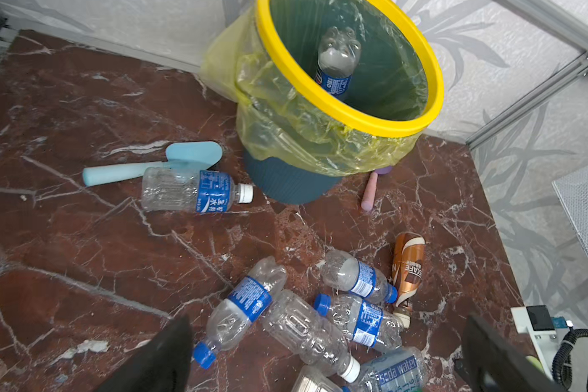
> right of the claw: the white cap near (352, 373)? Return a boolean.
True
> right of the claw: the blue-labelled bottle near (240, 310)? Return a boolean.
False
> So how far away from us is the white cap near (352, 373) in this picture in metres?
The camera is separated from the white cap near (352, 373) by 0.430 m.
> How far up or down in the gripper frame must the TCP shift to be aligned with the white cap near (352, 373) in metres?
In the end effector frame, the vertical misalignment between the approach axis and the white cap near (352, 373) is 0.361 m down.
> Along the approach vector, what's the offset from the TCP to the blue-labelled bottle near (240, 310) in metres?
The forward distance from the fingertips along the tool axis to the blue-labelled bottle near (240, 310) is 0.212 m.
